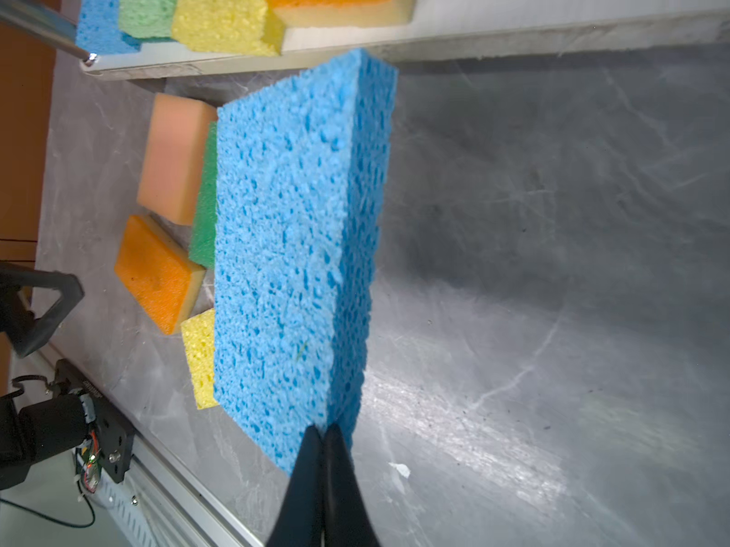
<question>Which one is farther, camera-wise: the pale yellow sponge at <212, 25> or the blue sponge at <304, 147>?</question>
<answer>The pale yellow sponge is more distant.</answer>
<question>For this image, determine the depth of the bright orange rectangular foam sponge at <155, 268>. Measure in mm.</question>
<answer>Somewhere near 304 millimeters.</answer>
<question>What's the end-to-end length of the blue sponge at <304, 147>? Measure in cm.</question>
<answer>11.8 centimeters or so.</answer>
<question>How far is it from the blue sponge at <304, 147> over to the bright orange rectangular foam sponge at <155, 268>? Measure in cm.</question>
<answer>Around 26.9 centimeters, point to point.</answer>
